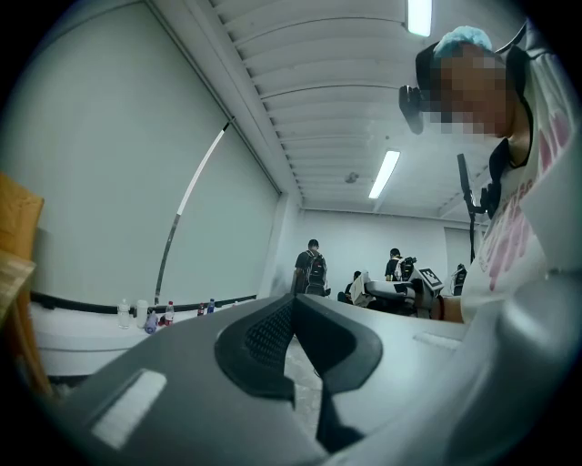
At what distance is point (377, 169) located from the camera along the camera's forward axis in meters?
2.19

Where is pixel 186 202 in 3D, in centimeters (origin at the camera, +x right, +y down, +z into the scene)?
(-93.3, -24.6, 103.4)

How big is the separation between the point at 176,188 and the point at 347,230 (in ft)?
11.81

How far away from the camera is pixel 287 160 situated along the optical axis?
8.081 ft

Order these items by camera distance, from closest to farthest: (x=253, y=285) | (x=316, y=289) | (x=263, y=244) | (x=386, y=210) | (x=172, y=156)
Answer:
(x=172, y=156) → (x=316, y=289) → (x=253, y=285) → (x=263, y=244) → (x=386, y=210)

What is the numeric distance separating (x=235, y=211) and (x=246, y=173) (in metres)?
0.60

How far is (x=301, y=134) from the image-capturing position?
6.083ft

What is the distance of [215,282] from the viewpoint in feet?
4.56

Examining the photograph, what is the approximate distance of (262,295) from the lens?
231.6 cm

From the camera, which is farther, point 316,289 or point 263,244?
point 263,244

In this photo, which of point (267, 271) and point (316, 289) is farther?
point (267, 271)

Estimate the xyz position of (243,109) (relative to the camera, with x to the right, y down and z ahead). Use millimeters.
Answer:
(-586, -1455, 1286)

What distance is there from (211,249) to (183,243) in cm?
34.3

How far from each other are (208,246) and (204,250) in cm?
7.3

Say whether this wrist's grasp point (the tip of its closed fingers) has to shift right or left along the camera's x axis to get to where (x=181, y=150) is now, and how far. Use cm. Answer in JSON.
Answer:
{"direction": "left", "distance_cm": 95.4}

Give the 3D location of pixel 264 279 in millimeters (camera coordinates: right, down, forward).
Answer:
(-509, 914, 2410)

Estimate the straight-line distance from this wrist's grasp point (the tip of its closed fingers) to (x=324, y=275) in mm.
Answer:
1949

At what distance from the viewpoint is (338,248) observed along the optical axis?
11.227 ft

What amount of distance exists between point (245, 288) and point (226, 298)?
0.43 metres

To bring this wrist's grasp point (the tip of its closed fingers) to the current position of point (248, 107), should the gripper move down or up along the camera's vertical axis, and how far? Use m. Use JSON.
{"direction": "up", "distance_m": 1.562}

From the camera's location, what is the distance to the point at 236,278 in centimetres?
176.1

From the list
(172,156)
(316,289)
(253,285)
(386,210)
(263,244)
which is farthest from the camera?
(386,210)

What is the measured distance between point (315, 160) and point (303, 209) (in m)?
1.85

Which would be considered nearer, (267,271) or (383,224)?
(267,271)

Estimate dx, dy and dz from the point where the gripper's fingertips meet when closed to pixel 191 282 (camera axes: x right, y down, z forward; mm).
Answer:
(-965, 447, 981)

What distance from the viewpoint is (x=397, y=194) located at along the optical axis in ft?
8.74

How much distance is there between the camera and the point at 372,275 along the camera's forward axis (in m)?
2.99
